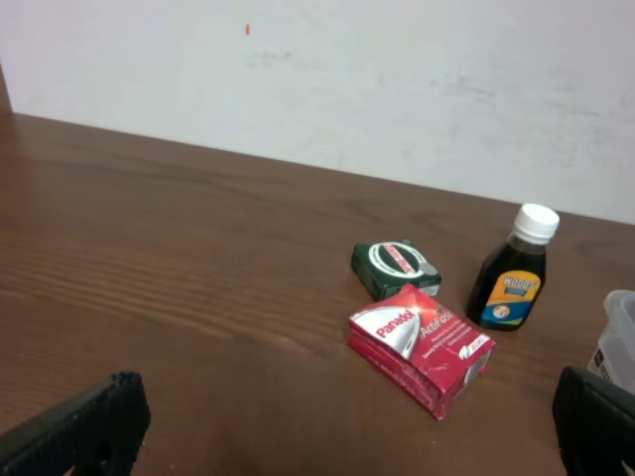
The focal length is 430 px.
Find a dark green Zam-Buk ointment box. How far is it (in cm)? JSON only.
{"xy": [392, 266], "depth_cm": 38.8}
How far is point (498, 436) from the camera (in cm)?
28.2
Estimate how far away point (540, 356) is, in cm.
35.5
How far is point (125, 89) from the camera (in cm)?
59.5
